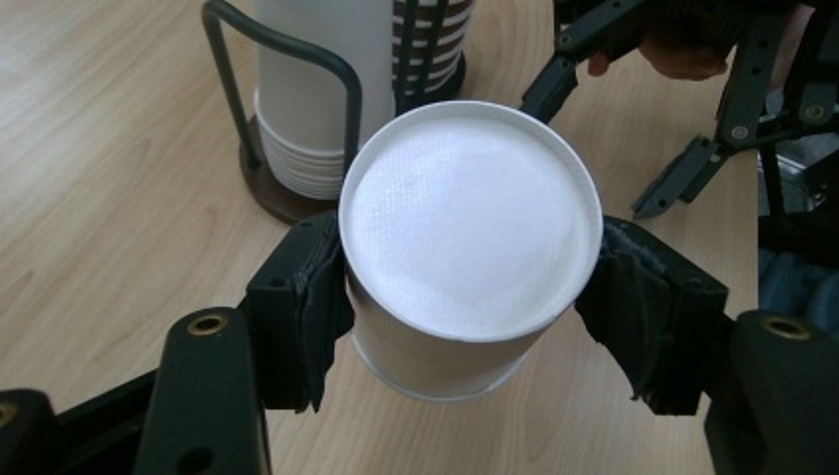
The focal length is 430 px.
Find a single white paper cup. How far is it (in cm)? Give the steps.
Pixel: (467, 246)
Opposite edges: (343, 251), (598, 251)
Span in pixels = 598 - 343 = 255 px
True span ≈ 5.0 cm
Depth = focal length · true span / span in pixels = 430 · 5.0 / 255 = 8.4 cm
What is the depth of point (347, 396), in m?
0.224
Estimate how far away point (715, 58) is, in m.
0.194
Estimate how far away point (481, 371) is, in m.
0.096
